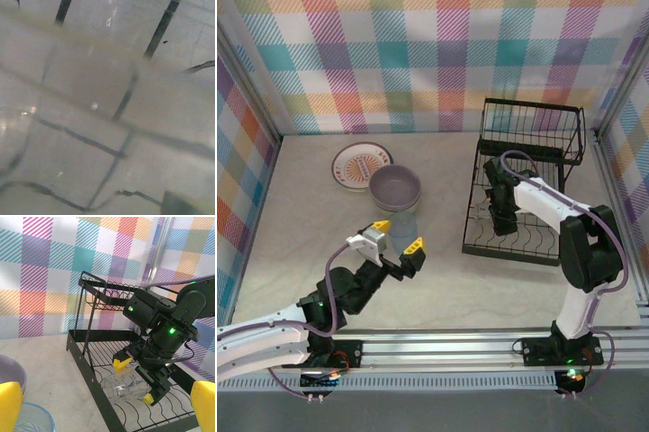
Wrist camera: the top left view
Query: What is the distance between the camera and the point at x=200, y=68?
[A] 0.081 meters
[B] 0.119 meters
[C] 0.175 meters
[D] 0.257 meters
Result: B
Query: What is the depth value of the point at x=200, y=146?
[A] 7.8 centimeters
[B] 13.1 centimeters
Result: B
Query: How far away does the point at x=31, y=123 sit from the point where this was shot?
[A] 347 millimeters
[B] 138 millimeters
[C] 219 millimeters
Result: B
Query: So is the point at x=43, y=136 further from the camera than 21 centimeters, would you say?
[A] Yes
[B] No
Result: B
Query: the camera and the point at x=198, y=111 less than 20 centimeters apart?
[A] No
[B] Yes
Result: B
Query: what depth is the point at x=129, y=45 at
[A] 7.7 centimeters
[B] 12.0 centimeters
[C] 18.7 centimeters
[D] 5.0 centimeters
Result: B
